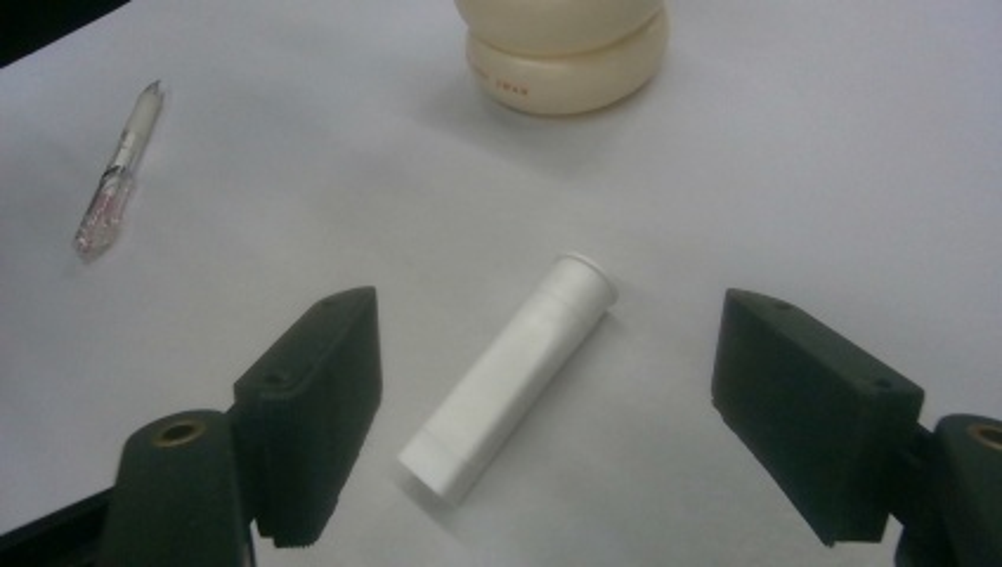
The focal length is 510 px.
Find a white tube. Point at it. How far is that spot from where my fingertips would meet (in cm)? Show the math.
Where the fingertips would meet: pixel (540, 323), depth ≈ 11.2 cm
White tube: pixel (509, 376), depth ≈ 15.9 cm
Ahead = object depth - fingertip depth = 15.9 - 11.2 = 4.7 cm
Right of the fingertips ≈ -0.6 cm
Down from the fingertips ≈ 2.0 cm
Straight-line distance = √(ahead² + right² + down²) = √(4.7² + (-0.6)² + 2.0²) = 5.1 cm
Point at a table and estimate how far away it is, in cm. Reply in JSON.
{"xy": [825, 178], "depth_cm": 21.1}
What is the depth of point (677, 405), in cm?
16.8
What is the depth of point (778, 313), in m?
0.086
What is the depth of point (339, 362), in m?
0.080
